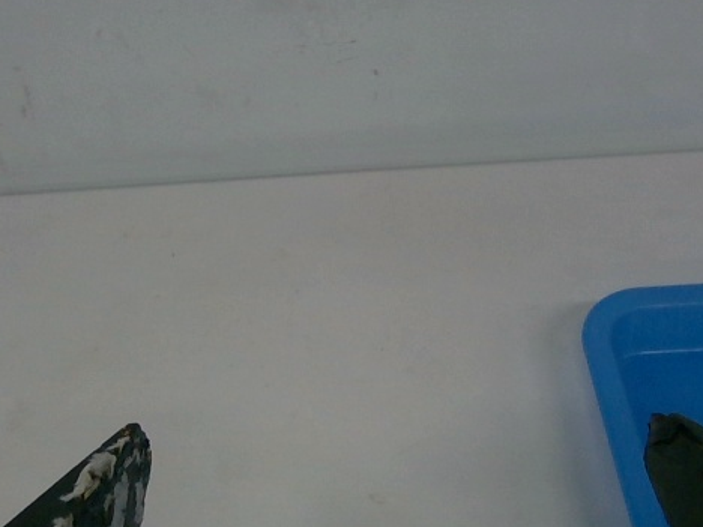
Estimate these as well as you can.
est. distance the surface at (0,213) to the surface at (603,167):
45.6cm
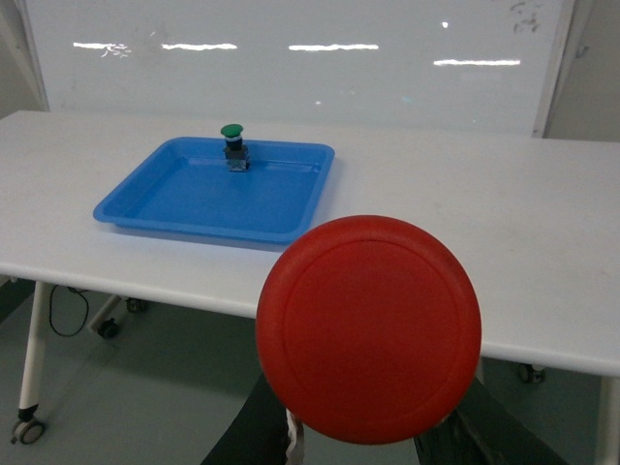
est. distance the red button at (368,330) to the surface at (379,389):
0.9cm
